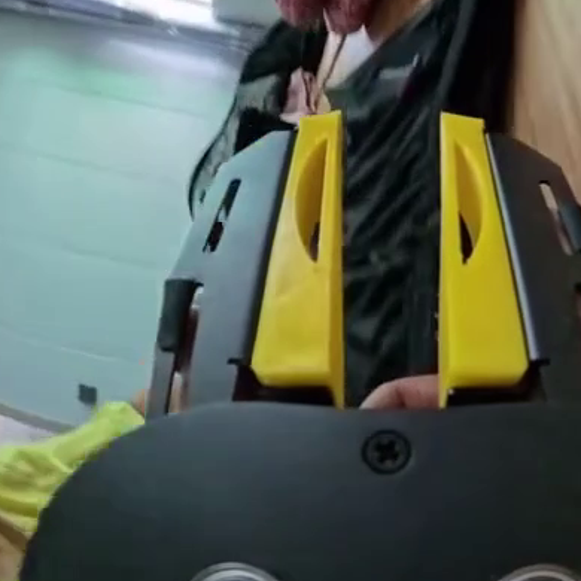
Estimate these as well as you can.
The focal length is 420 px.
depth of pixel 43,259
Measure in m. Approximately 3.162 meters.
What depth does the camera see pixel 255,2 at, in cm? Approximately 304.9 centimeters.
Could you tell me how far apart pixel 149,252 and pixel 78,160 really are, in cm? Approximately 104.1 centimeters.
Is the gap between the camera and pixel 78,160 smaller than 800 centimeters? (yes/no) Yes.
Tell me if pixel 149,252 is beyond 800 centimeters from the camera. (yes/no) No.
